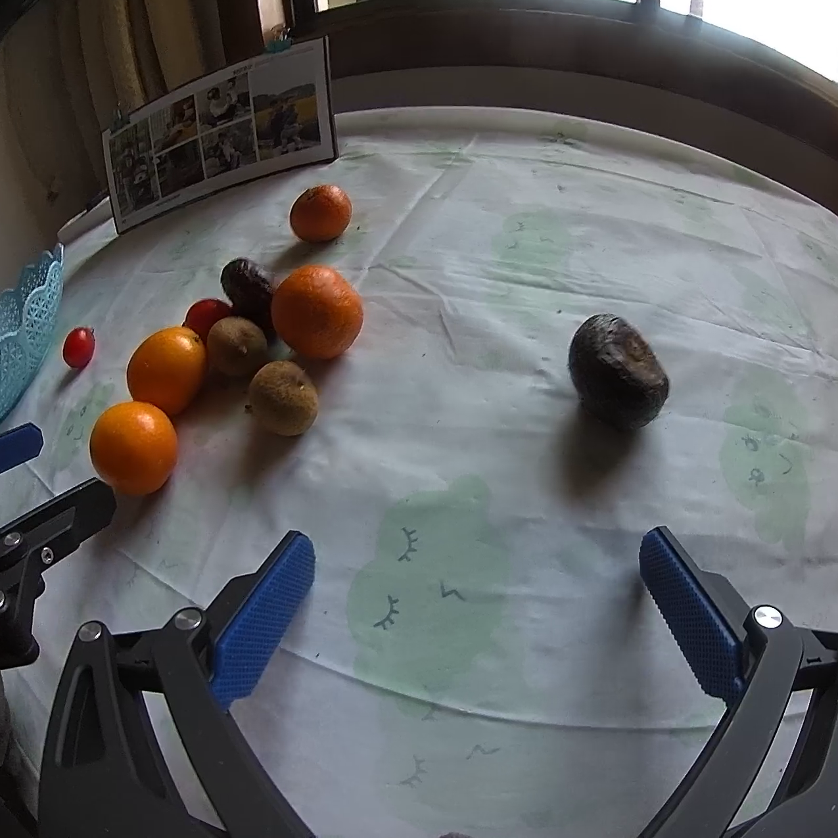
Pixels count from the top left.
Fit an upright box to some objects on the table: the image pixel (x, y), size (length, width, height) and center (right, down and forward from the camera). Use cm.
- dark brown avocado: [617, 377], [3.6, 2.7, 2.8], [6.4, -1.1, 12.5] cm
- brown kiwi: [282, 398], [2.3, 2.2, 2.2], [-4.8, -0.5, 14.2] cm

